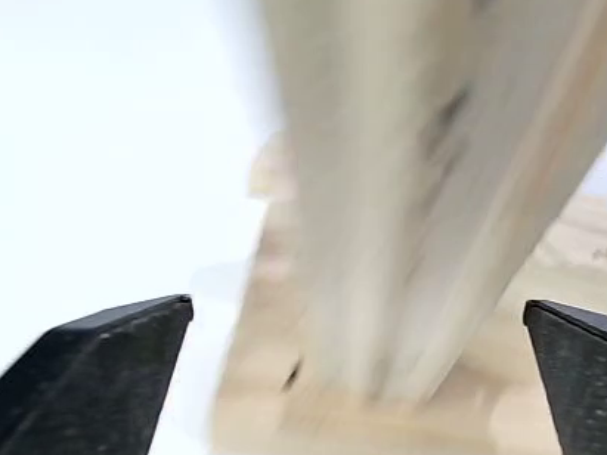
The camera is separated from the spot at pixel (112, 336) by 7 cm.
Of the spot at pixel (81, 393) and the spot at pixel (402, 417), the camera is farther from the spot at pixel (402, 417).
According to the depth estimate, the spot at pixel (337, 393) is 14 cm from the camera.
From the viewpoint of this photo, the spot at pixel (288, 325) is 16 cm away.
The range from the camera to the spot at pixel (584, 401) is 7 cm.
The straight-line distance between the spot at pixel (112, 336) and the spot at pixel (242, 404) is 7 cm.
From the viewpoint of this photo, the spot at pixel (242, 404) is 14 cm away.
